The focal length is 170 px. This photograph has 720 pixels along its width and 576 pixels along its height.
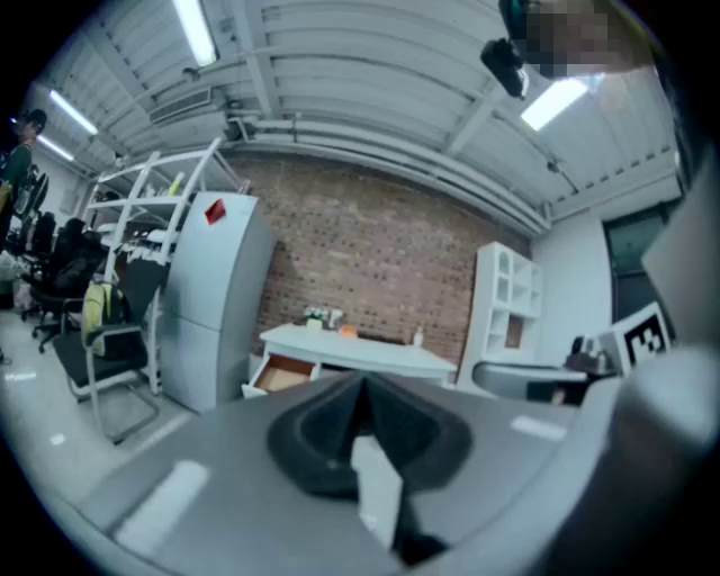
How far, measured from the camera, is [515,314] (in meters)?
1.397

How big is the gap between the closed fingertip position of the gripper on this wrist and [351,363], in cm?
88.8

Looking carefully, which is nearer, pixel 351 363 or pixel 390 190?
pixel 351 363

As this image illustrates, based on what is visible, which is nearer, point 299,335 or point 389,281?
point 299,335

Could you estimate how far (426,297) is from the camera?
1.585 metres

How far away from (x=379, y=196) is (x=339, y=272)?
0.901m

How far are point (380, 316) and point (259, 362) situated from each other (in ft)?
3.859

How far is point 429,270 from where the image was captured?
1.610 m

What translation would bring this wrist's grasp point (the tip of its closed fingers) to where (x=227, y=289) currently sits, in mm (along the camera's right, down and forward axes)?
(-771, -45, 715)

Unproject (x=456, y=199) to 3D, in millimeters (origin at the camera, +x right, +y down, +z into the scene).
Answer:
(1139, -1066, 1744)

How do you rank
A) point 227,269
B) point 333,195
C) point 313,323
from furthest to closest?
point 333,195
point 313,323
point 227,269

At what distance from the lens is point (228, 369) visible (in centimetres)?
93.0

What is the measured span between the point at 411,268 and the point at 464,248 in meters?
0.717

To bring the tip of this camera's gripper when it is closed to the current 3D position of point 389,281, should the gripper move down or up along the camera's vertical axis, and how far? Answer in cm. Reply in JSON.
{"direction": "up", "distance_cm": 11.3}

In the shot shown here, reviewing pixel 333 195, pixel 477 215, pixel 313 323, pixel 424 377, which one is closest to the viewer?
pixel 424 377

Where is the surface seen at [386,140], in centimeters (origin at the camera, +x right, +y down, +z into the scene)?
(22.8, -134.0, 123.3)

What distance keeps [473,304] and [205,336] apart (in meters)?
2.319

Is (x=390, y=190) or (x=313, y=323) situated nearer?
(x=313, y=323)

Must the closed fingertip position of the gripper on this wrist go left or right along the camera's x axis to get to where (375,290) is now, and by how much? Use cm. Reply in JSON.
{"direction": "right", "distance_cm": 11.9}

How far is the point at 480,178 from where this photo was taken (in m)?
1.347

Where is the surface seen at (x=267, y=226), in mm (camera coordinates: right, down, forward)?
(-699, -460, 1128)

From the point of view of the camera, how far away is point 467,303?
1644 mm

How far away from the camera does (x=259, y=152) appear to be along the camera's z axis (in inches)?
57.95

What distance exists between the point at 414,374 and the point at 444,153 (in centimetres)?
200.9

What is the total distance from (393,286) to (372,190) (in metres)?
1.006

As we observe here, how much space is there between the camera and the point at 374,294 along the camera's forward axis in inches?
59.87

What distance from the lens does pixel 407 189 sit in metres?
1.661
